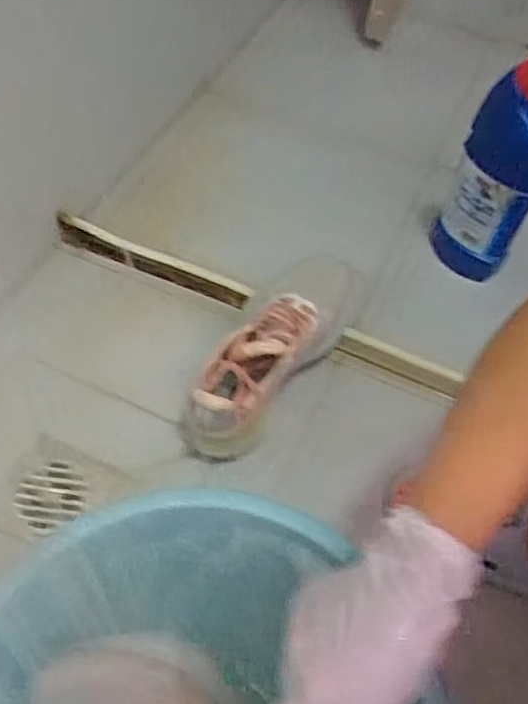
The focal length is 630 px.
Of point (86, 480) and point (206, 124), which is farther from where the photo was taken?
point (206, 124)

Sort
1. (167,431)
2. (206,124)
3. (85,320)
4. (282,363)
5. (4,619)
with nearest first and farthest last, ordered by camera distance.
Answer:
(4,619)
(282,363)
(167,431)
(85,320)
(206,124)

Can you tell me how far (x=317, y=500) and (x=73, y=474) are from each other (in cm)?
24.7

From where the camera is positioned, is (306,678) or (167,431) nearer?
(306,678)

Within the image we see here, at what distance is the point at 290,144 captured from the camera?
0.956 metres

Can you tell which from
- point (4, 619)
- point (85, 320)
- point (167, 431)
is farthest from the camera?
point (85, 320)

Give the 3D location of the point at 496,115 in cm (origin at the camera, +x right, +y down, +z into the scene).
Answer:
(23.7, -24.1, 64.0)

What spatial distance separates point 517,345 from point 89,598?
35.6 cm

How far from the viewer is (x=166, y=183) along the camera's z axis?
3.068 ft

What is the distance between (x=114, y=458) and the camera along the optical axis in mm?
657

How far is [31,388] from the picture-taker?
0.668 metres

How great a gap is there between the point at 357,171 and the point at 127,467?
0.580 m

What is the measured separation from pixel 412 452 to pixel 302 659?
33.2 cm

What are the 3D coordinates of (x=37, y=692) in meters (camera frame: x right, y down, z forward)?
(-0.157, 0.236, 0.436)

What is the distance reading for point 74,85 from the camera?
29.79 inches

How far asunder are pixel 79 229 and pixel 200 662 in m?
0.520

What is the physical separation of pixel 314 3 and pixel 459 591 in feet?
3.278

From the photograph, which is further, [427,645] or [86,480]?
[86,480]

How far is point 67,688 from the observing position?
441mm

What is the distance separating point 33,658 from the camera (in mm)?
445

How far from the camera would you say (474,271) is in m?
0.786

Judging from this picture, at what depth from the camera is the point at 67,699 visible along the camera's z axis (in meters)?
0.438

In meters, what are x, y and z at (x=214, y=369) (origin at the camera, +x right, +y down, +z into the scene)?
(-0.047, 0.017, 0.600)
